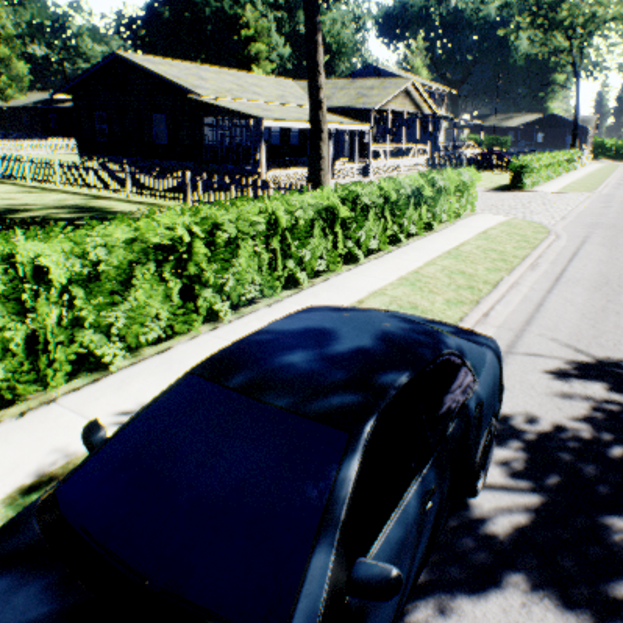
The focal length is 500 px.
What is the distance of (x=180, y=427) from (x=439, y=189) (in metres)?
13.8

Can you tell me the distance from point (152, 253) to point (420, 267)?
6380 millimetres

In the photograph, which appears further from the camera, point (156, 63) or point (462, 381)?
point (156, 63)

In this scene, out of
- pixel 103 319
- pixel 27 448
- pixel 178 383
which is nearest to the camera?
pixel 178 383

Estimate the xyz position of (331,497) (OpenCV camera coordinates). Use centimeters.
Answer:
(12, 90, 262)

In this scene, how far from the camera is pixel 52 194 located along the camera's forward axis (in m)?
22.1

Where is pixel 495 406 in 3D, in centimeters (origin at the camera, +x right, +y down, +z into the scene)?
(168, 84, 449)

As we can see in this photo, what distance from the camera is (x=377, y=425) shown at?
9.69ft

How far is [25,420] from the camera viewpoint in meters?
5.72

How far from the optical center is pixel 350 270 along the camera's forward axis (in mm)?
10941

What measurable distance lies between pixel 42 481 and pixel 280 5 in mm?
68651

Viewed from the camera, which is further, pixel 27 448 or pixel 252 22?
pixel 252 22

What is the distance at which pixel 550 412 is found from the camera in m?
5.75

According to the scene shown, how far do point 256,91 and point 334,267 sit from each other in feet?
74.9

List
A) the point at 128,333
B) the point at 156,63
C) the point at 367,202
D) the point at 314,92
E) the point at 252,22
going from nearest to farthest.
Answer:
the point at 128,333 → the point at 367,202 → the point at 314,92 → the point at 156,63 → the point at 252,22

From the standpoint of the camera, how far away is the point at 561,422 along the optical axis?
18.3ft

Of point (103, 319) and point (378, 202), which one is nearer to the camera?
point (103, 319)

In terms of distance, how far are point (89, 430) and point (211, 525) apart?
4.11ft

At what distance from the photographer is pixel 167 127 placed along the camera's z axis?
87.8 feet

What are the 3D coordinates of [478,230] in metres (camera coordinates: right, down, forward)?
(5.41, -2.64, 15.36)

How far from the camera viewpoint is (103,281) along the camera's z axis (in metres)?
6.27

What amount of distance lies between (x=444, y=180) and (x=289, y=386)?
13.8 metres

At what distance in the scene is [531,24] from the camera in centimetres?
4978
